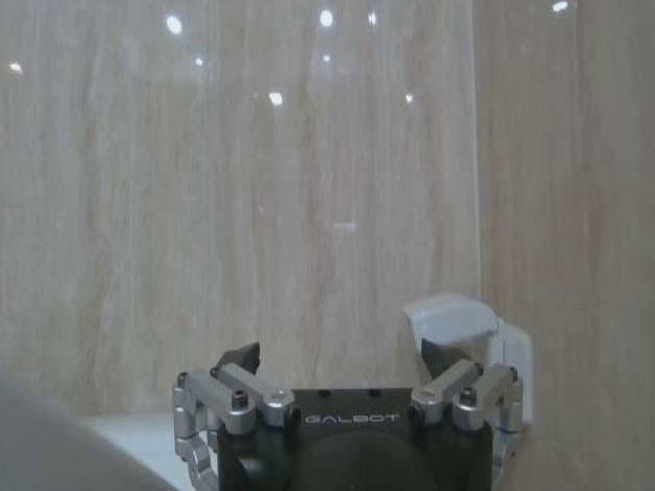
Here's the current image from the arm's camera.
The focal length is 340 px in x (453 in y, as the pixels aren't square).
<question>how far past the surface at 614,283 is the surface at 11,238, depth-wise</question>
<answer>approx. 28.4 cm</answer>
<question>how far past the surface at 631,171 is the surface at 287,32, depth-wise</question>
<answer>approx. 34.3 cm</answer>
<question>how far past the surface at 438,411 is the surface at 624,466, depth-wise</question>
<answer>approx. 14.5 cm</answer>
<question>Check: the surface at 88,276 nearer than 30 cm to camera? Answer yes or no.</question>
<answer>no</answer>
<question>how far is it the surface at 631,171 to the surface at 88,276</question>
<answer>approx. 69.7 cm</answer>
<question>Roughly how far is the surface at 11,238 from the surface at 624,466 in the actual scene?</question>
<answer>approx. 82.3 cm</answer>
